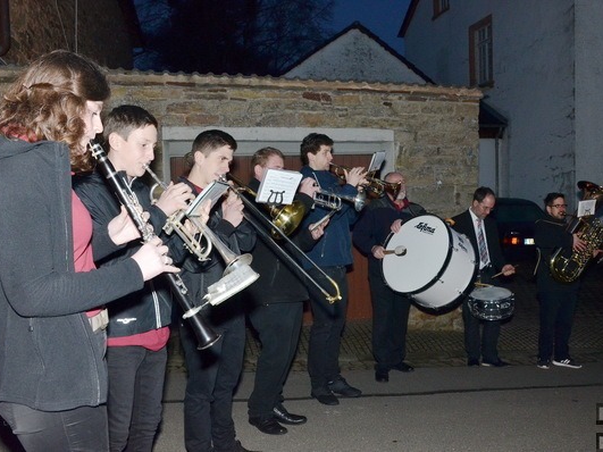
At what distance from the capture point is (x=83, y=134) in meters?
2.19

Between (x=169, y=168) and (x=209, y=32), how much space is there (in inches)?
855

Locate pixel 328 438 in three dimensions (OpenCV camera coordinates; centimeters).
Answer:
(21, 161, 472)

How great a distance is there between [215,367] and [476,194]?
3.97 meters

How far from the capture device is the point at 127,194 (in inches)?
98.7

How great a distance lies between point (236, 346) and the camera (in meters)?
4.02

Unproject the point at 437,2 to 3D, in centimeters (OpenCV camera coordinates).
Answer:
(493, -807, 2250)

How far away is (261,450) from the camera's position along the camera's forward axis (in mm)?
4502

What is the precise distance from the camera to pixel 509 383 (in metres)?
6.17

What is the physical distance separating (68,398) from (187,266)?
1723 millimetres

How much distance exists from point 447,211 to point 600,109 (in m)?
9.30

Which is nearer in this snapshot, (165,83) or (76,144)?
(76,144)

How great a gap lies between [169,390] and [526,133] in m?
14.2

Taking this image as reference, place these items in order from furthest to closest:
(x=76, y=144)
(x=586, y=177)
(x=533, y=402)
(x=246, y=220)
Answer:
(x=586, y=177) → (x=533, y=402) → (x=246, y=220) → (x=76, y=144)

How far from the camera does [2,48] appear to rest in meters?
7.21

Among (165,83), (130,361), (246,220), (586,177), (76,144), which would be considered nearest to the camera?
(76,144)

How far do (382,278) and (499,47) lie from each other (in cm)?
1456

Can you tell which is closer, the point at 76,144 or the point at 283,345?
the point at 76,144

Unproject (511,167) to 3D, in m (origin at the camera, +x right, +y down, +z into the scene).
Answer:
(6.03, -1.68, 17.82)

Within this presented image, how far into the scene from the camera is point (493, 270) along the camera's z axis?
686 cm

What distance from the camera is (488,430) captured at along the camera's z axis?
489 cm

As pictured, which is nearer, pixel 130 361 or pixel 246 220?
pixel 130 361

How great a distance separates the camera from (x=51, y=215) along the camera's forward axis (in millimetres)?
2036
